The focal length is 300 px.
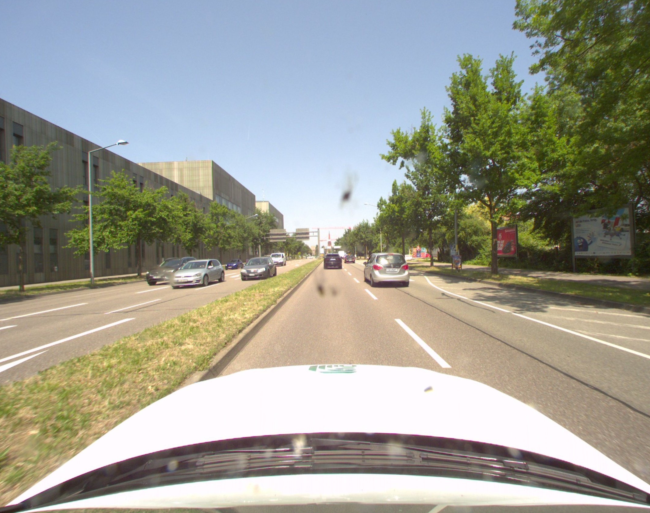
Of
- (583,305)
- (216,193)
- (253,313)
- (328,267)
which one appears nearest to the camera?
(253,313)

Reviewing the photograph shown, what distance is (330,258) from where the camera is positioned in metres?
29.5

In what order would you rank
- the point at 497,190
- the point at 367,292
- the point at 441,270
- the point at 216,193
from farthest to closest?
the point at 216,193 > the point at 441,270 > the point at 497,190 > the point at 367,292

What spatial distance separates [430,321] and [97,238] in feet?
86.5

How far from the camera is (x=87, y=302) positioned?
1191cm

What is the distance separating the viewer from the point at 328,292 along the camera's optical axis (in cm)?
1170

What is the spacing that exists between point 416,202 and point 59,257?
3139 centimetres

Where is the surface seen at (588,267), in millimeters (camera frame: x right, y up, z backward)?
(16373, -650, -18064)

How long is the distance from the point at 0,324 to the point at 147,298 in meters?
4.38

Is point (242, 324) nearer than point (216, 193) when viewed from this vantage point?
Yes

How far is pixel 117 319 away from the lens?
7522 millimetres

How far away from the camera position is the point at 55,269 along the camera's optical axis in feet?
84.9

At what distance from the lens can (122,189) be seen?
2569cm

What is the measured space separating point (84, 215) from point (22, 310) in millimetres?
17511

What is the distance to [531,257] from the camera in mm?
23975

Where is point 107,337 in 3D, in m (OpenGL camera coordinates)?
(-4.15, -1.53, -5.72)

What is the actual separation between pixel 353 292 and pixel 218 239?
3694 centimetres

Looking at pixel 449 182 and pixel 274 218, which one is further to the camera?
pixel 274 218

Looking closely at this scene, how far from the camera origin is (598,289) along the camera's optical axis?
10.2 metres

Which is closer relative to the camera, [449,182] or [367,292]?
[367,292]

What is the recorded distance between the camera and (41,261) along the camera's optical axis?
80.7 feet

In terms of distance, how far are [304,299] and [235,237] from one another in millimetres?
51299

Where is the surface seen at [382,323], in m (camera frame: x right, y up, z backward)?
(1.25, -1.42, -6.33)
